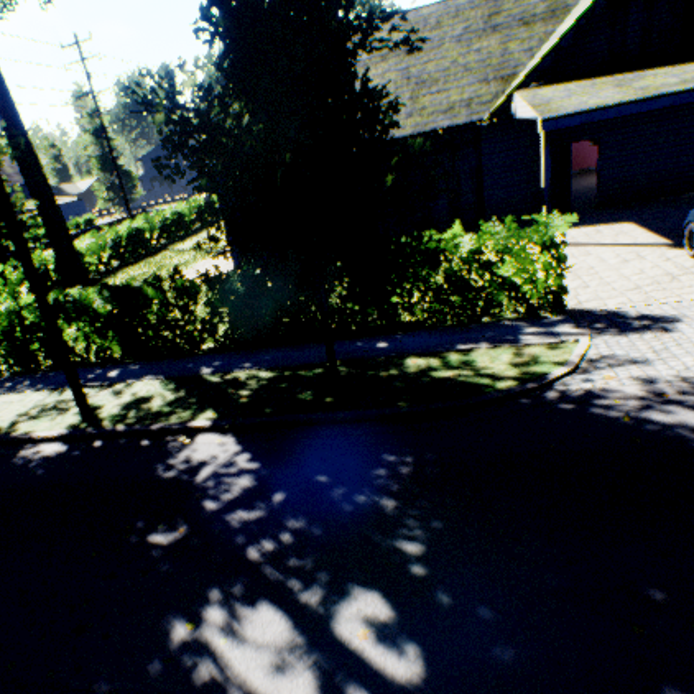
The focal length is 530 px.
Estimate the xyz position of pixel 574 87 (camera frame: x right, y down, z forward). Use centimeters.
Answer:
(634, -730, 1635)

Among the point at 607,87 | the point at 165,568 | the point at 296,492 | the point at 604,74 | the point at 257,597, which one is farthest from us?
the point at 604,74

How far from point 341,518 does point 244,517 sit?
3.86ft

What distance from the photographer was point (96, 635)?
181 inches

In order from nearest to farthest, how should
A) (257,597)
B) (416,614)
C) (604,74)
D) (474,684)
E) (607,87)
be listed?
(474,684) < (416,614) < (257,597) < (607,87) < (604,74)

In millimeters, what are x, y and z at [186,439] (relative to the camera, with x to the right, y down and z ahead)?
(-2487, 1445, 7778)

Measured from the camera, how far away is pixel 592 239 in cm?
1540

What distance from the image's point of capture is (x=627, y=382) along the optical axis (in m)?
7.73

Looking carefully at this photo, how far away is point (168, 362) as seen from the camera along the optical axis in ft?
37.0

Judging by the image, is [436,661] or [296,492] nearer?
[436,661]

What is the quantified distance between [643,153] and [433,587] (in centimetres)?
1813

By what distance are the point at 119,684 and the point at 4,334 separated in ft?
34.1

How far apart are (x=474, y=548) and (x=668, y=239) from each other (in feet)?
39.4

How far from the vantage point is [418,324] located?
11166mm

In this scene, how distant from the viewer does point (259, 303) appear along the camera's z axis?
35.5 ft

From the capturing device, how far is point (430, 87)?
64.2 feet

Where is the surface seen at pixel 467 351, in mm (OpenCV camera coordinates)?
(2007, 107, 9351)

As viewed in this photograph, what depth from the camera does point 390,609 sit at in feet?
15.0

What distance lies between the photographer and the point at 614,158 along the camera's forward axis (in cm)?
1858

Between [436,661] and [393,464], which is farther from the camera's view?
[393,464]

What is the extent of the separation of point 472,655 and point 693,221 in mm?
11223

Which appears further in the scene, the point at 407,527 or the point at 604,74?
the point at 604,74

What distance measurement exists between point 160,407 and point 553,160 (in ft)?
51.5
